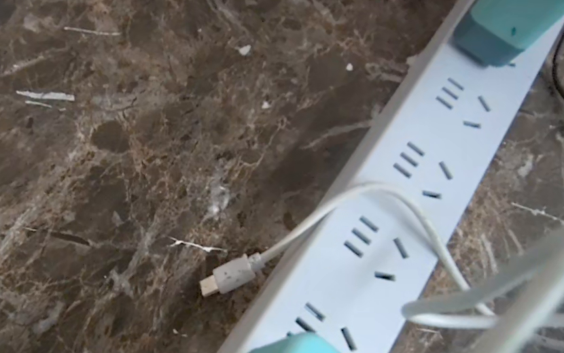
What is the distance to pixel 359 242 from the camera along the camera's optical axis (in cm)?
19.0

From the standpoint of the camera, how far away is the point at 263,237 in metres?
0.209

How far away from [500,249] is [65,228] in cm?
20.4

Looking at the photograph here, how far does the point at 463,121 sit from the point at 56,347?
194mm

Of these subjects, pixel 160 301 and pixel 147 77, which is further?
pixel 147 77

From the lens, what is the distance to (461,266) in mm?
245

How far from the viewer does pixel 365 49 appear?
281 mm

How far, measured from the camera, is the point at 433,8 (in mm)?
315

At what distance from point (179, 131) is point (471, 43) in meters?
0.133

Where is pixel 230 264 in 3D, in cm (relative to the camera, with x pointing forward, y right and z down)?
(18.5, -2.1, 3.3)

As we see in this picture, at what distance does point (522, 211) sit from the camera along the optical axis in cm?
27.4

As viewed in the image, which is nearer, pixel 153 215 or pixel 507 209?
pixel 153 215

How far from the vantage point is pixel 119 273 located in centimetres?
17.4

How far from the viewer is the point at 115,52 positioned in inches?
8.59

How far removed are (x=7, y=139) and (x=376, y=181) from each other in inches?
6.06

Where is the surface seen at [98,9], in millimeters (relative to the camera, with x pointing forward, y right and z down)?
(224, -91, -79)

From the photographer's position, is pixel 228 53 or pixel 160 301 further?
pixel 228 53

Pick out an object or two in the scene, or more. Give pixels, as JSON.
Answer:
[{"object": "white cable", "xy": [542, 294]}]
